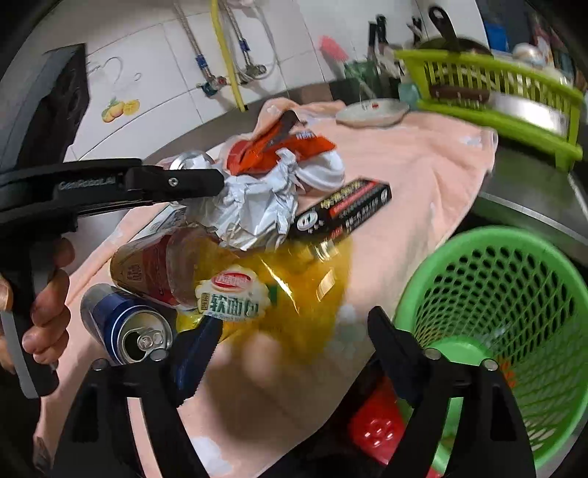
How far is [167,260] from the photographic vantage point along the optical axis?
144mm

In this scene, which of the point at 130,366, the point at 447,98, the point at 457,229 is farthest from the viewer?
the point at 447,98

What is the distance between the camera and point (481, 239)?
0.193 metres

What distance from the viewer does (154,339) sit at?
0.478 ft

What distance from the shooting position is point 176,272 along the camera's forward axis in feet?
0.482

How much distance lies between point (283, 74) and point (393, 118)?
0.430m

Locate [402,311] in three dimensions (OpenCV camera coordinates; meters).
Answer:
(0.092, 0.052, 0.171)

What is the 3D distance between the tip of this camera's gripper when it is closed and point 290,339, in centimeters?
3.1

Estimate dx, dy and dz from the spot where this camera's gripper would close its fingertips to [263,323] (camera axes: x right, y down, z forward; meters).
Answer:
(-0.023, 0.017, 0.030)

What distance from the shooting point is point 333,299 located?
0.527ft

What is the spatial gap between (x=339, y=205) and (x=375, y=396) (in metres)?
0.325

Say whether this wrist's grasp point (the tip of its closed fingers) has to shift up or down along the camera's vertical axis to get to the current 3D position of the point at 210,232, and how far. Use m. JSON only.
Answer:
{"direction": "up", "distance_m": 0.050}

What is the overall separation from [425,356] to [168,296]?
0.535 ft

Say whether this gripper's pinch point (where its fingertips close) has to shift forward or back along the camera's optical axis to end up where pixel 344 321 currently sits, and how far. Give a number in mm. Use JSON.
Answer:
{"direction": "forward", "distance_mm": 21}

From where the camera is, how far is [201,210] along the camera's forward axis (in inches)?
5.83

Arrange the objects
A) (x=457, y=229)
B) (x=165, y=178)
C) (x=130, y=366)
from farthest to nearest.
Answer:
(x=457, y=229) > (x=165, y=178) > (x=130, y=366)

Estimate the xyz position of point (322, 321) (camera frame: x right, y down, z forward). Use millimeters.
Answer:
(21, 50, 151)

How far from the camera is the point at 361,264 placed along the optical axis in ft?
0.578

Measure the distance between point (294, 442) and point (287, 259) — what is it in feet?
0.479

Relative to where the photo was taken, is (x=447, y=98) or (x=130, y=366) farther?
(x=447, y=98)

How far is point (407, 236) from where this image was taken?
188 millimetres

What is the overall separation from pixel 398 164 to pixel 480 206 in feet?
0.414

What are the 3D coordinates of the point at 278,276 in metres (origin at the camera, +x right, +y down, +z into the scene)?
(-0.011, 0.020, 0.171)

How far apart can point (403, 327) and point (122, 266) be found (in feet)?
0.879

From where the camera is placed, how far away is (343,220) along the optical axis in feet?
0.640

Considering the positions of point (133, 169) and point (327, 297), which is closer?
point (133, 169)

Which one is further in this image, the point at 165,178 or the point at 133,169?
the point at 165,178
